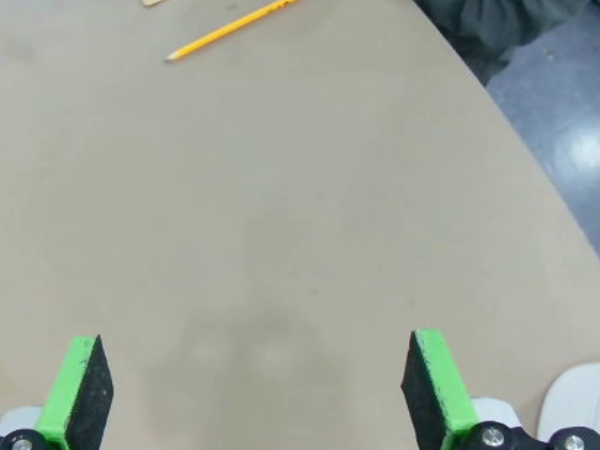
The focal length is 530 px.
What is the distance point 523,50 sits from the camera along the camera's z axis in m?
1.648

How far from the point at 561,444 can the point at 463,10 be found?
55.2 centimetres

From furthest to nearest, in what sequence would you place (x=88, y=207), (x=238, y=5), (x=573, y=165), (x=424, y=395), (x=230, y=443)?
(x=573, y=165) → (x=238, y=5) → (x=88, y=207) → (x=230, y=443) → (x=424, y=395)

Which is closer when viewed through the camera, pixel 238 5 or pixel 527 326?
pixel 527 326

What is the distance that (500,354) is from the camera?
0.463 m

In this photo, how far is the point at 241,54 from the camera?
0.514 m

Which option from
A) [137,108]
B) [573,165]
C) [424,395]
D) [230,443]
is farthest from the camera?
[573,165]

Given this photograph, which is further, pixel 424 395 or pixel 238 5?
pixel 238 5

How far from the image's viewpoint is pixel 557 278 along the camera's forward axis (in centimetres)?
49.0

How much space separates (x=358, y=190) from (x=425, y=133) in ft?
0.313

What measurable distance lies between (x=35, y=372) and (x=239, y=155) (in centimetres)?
27.2

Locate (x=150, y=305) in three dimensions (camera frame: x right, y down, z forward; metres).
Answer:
(-0.128, 0.070, 0.439)

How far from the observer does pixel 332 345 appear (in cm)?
44.9

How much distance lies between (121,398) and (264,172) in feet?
0.783

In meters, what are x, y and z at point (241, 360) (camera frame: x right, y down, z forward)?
(-0.049, 0.115, 0.437)

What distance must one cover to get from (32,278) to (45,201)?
0.241 ft

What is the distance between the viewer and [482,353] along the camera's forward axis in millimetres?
462

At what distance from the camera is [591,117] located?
1.613m

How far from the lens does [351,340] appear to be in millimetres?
452

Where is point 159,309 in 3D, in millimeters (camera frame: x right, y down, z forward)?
(-120, 73, 439)

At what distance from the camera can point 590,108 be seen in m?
1.623

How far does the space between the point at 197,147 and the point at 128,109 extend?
0.262 ft

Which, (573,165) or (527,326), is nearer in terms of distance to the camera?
(527,326)
